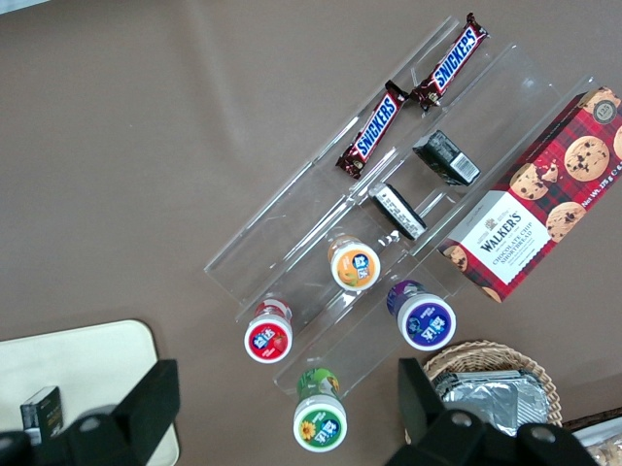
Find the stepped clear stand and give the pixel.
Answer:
(292, 243)

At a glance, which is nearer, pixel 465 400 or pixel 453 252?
pixel 453 252

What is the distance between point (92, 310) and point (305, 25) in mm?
511

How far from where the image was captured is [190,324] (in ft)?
1.89

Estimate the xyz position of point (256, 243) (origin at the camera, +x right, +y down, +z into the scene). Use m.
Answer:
(-0.089, 0.019, 0.563)

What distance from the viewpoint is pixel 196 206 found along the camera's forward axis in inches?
21.94

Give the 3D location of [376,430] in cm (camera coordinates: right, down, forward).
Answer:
(9.3, 31.4, 60.6)

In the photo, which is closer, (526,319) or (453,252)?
(453,252)

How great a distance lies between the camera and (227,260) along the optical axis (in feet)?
1.85

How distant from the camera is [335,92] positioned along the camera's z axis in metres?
0.55

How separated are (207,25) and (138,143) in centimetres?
18.8

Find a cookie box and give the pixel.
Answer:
(535, 228)

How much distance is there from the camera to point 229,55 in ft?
1.77

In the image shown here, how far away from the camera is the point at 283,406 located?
59.4cm

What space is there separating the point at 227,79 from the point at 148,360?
448mm

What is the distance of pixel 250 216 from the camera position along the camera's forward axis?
56.0 centimetres

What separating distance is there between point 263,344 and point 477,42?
447mm

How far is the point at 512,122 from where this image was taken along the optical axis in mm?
553
